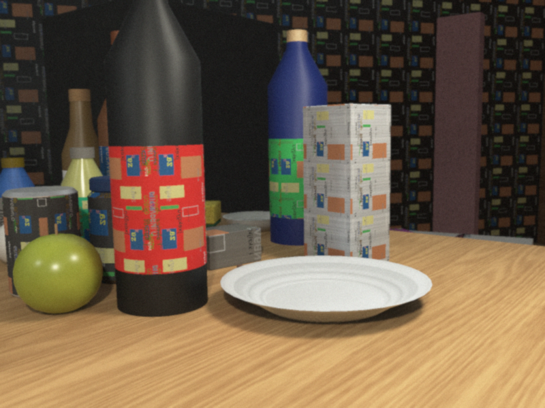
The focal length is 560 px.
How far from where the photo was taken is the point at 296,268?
0.63 metres

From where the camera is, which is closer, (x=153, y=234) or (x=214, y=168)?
(x=153, y=234)

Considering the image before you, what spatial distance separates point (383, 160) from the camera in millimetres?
668

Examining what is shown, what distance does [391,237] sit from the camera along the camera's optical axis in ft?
2.86

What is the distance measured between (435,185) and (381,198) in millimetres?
2118

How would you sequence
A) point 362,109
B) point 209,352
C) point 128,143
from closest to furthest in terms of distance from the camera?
point 209,352 < point 128,143 < point 362,109

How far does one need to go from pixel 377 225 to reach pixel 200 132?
0.26 meters

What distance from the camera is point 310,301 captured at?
0.54 meters

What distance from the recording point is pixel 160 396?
358 mm

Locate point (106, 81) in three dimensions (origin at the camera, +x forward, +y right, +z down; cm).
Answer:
(50.8, -15.0, -11.0)

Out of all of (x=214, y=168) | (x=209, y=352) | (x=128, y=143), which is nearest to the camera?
(x=209, y=352)

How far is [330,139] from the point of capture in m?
0.65

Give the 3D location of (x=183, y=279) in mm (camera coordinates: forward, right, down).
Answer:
(518, -82, 70)

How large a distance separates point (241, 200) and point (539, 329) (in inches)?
67.93

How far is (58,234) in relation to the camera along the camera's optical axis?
0.53 m

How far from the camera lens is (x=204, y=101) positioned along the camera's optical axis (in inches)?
77.43

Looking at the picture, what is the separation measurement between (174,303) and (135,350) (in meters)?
0.09

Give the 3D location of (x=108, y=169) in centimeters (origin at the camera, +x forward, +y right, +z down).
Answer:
(74.6, -21.7, -4.6)

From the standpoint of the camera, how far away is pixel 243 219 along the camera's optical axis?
995 millimetres

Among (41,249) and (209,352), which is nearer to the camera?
(209,352)

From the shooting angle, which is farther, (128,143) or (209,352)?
(128,143)

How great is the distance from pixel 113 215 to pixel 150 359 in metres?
0.16

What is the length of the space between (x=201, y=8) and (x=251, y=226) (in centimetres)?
139.9
